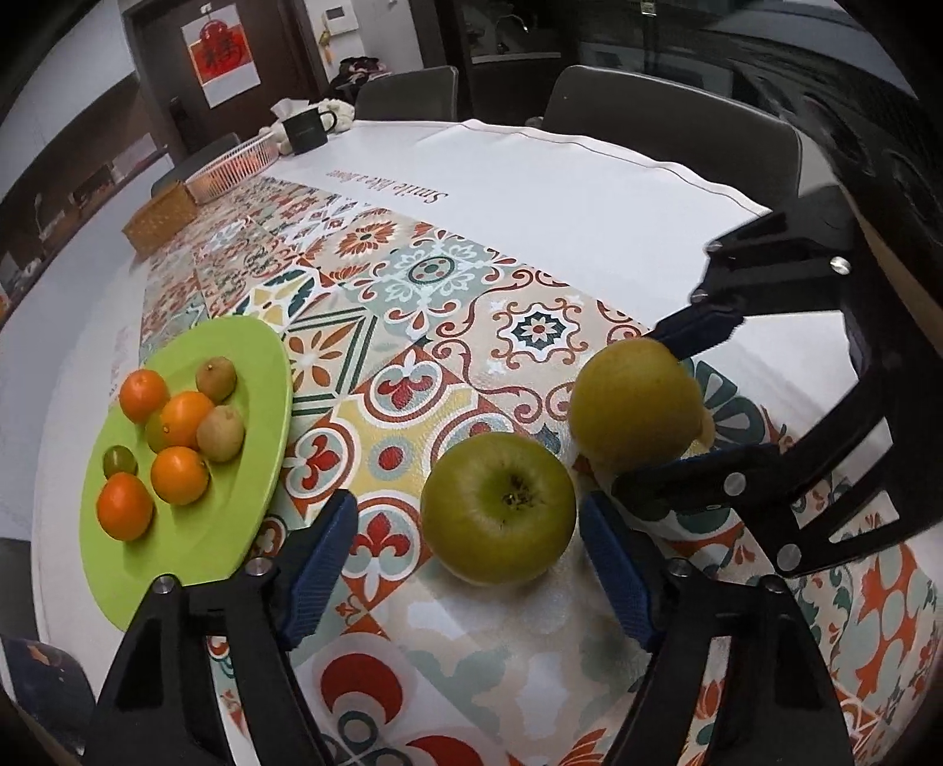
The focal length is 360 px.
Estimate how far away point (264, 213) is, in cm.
39.0
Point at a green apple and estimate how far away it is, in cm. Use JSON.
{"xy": [499, 501], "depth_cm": 9.6}
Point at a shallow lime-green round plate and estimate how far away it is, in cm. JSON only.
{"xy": [201, 541], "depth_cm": 13.4}
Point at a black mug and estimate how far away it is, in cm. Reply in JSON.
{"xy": [306, 131], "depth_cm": 55.7}
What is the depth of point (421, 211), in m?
0.288
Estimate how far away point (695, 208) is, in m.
0.252
